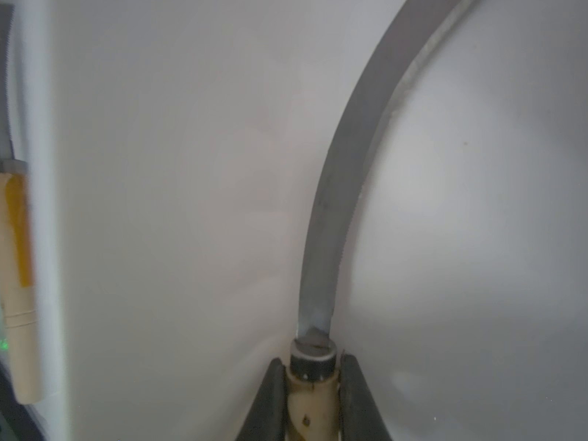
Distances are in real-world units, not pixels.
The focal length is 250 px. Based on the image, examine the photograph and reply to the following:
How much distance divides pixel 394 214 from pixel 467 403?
2.44 inches

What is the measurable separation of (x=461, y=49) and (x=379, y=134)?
0.030 m

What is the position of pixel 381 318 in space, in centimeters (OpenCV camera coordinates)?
(3.1, 3.3, 8.7)

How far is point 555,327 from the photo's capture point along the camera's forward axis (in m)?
0.069

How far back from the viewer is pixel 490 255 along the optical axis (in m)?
0.072

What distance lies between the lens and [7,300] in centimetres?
13.6

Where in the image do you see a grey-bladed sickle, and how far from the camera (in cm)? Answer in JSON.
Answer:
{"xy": [340, 191], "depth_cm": 7.9}

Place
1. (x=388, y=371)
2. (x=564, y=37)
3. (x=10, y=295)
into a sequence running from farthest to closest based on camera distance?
1. (x=10, y=295)
2. (x=388, y=371)
3. (x=564, y=37)

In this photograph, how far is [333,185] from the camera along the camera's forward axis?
79 mm

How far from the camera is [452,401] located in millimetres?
80

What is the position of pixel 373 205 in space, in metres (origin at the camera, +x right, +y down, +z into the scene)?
(0.027, -0.005, 0.084)

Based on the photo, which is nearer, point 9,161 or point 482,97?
point 482,97

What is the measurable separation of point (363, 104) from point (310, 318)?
0.214 feet

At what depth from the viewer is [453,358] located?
0.260 ft

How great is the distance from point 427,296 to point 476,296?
0.013m

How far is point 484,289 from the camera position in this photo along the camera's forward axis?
7.4 centimetres

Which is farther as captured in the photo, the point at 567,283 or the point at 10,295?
the point at 10,295

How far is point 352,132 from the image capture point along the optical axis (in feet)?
0.252
